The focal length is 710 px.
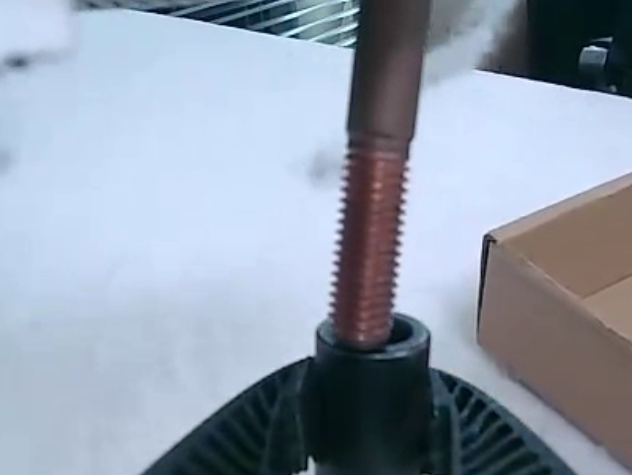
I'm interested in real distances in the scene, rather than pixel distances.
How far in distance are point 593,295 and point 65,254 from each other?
22.1 cm

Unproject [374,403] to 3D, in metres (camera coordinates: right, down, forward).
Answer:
(0.010, 0.027, 0.116)

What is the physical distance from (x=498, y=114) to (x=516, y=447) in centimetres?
35.3

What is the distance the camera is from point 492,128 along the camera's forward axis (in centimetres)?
41.1

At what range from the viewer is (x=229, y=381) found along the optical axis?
0.789 feet

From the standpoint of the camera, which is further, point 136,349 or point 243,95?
point 243,95

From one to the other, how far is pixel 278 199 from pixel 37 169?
139 millimetres

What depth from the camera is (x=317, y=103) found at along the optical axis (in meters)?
0.469

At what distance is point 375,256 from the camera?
0.112m

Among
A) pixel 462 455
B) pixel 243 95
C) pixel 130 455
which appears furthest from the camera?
pixel 243 95

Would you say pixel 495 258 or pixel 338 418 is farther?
pixel 495 258

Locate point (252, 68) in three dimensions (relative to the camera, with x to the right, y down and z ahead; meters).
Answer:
(-0.045, -0.123, 0.535)

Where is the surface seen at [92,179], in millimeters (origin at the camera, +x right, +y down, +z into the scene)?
(-115, -30, 387)

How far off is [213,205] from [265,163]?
0.052 metres

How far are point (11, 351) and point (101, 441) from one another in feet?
0.209

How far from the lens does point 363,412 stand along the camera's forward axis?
11.7 centimetres

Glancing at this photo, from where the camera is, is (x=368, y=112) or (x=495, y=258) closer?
(x=368, y=112)

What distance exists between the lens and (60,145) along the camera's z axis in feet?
1.400

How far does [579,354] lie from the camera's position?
0.677ft

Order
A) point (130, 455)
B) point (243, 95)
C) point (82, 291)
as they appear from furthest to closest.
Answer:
point (243, 95), point (82, 291), point (130, 455)

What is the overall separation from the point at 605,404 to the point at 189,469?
14.7cm

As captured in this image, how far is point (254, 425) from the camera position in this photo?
0.360ft

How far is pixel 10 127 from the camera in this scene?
460 mm
